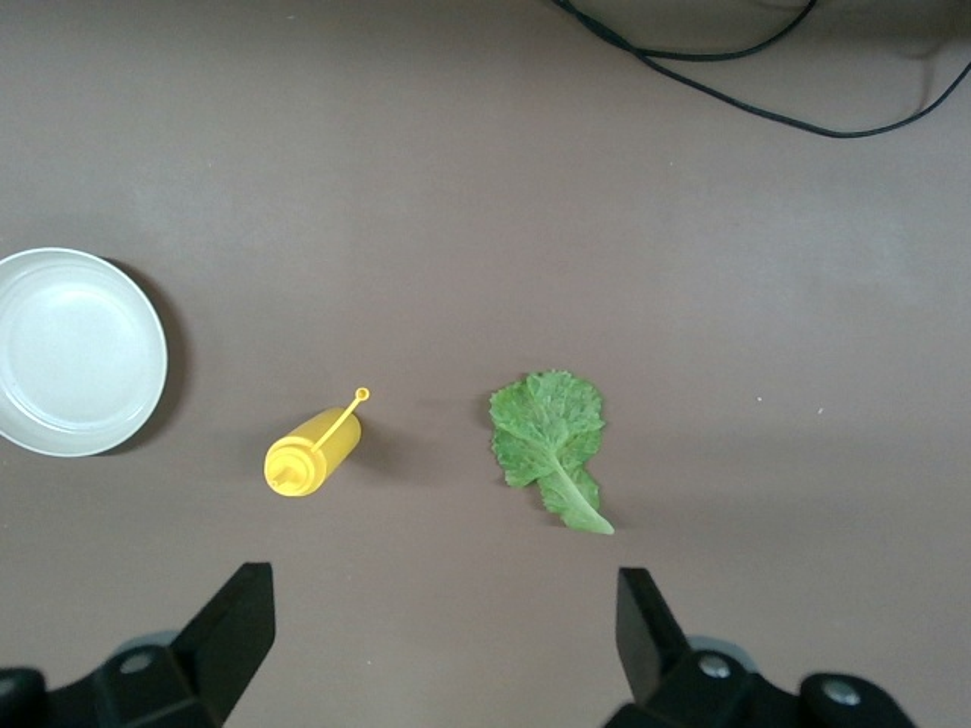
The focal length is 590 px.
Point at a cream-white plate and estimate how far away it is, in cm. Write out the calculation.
Location: (82, 337)
Opposite edges: (83, 252), (83, 455)
Size in pixels = 455 - 252 = 203 px
Actual size: about 19.6 cm
Depth = focal length * actual size / size in pixels = 590 * 19.6 / 203 = 57.0 cm
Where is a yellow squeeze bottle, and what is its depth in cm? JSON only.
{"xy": [301, 458], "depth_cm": 43.7}
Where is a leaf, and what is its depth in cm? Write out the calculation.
Location: (548, 420)
Opposite edges: (542, 371), (554, 512)
Size in pixels = sqrt((554 - 542)^2 + (512 - 371)^2) = 142 px
Actual size: about 13.9 cm
Depth = focal length * actual size / size in pixels = 590 * 13.9 / 142 = 57.8 cm
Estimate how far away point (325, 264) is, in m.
0.569
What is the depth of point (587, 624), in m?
0.616
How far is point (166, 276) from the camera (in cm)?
56.8
